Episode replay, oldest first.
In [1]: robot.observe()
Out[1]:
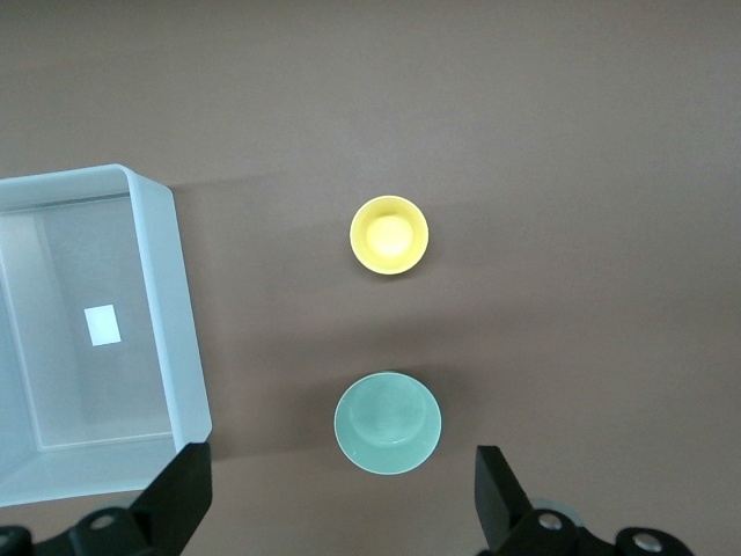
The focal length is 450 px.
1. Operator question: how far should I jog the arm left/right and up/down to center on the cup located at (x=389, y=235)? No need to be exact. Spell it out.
One inch to the right and three inches up.
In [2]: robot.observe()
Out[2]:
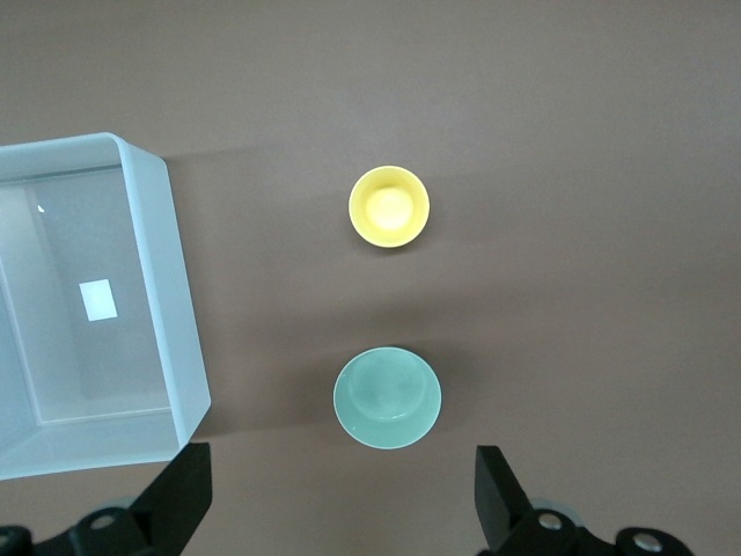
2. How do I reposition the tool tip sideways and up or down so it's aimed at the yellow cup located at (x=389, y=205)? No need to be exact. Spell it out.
One inch to the right and five inches up.
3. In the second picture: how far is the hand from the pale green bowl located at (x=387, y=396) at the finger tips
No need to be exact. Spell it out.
Sixteen inches.
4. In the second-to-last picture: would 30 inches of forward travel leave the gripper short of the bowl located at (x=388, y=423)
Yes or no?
No.
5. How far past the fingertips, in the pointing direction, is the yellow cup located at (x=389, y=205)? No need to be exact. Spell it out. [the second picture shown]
Fourteen inches.
